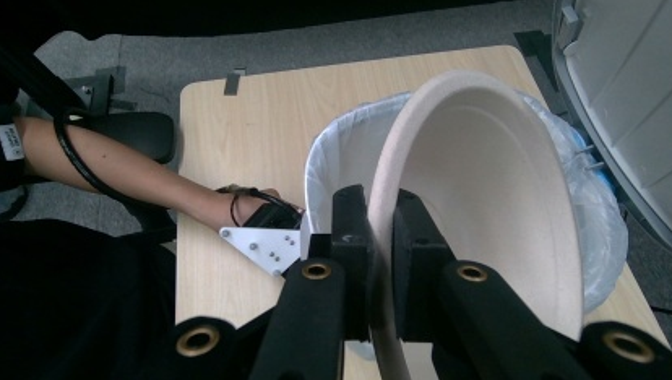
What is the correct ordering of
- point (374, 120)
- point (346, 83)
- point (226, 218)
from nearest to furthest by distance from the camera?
point (374, 120) < point (226, 218) < point (346, 83)

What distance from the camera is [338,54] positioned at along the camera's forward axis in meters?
1.459

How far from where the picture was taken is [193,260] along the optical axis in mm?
473

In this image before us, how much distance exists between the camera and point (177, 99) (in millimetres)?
1381

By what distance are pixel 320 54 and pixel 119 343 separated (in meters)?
1.278

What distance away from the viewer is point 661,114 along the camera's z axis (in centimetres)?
19.1

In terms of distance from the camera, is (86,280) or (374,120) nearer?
(374,120)

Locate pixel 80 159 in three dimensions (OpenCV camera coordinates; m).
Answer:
(-0.301, -0.035, 0.414)

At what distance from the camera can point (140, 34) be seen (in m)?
1.279

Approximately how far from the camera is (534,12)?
5.144 feet

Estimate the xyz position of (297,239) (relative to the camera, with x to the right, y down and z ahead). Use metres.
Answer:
(-0.037, 0.048, 0.341)

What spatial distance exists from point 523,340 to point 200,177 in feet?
1.722

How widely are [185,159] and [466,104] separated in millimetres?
480

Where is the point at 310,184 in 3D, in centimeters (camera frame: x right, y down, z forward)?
(-1.8, -0.4, 25.2)

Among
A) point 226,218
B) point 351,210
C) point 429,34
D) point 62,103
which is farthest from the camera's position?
point 429,34

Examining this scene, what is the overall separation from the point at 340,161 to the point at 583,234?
0.607 ft

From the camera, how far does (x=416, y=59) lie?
619 mm

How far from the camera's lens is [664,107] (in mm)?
189

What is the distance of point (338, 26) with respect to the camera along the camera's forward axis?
1519 mm

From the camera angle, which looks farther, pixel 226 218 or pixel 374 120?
pixel 226 218

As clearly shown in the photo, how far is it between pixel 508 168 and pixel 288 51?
4.749 feet

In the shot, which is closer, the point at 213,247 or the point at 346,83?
the point at 213,247

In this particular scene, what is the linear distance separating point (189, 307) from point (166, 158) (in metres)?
0.211
